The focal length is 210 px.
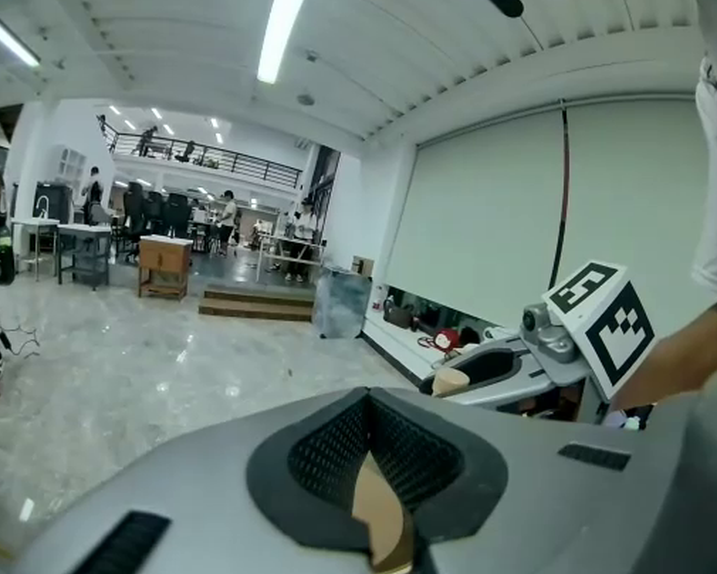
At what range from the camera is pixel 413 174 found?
237.0 centimetres

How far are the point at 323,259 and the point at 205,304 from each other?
2.14 m

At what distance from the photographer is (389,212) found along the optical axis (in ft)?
7.98

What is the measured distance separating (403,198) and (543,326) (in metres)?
2.58

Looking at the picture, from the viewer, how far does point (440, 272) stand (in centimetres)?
194.1

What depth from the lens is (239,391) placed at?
1.24 meters

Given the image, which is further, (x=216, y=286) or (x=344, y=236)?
(x=344, y=236)

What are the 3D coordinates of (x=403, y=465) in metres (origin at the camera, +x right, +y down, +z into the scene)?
(0.020, 0.080, 0.079)

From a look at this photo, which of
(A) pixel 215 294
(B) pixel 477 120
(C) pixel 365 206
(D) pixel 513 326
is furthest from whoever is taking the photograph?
(C) pixel 365 206

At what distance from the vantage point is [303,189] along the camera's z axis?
14.292 feet

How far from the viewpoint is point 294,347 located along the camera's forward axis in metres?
2.04

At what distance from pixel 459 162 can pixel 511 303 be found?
1.44m

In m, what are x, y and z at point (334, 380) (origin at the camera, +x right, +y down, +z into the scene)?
(-0.197, 0.755, 1.657)

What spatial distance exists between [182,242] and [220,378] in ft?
6.31

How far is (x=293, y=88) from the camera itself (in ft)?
6.45

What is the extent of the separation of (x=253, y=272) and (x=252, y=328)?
1872mm

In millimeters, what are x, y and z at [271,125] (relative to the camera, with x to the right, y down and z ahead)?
(-1248, -2291, 2509)

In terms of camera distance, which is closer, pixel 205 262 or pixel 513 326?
pixel 513 326

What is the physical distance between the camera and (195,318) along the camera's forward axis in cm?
198.8

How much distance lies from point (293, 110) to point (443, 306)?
3.23 metres

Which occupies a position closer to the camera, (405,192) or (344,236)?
(405,192)

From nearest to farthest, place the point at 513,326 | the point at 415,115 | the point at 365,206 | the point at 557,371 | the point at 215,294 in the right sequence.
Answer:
the point at 557,371 < the point at 513,326 < the point at 415,115 < the point at 215,294 < the point at 365,206

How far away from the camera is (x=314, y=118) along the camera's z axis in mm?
2620
